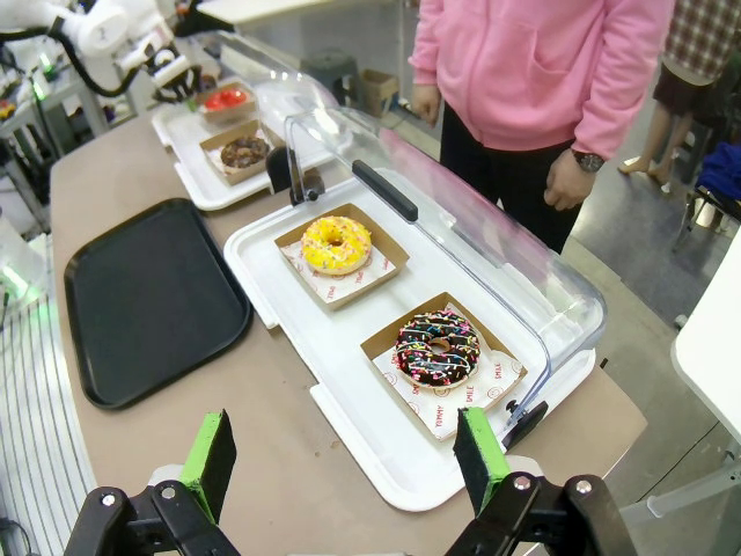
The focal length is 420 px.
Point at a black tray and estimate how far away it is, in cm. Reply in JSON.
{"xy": [158, 304], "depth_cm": 54.4}
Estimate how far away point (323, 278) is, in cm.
53.5
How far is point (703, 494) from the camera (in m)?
0.541
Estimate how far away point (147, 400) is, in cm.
45.4
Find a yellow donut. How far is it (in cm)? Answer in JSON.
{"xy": [336, 243], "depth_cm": 55.5}
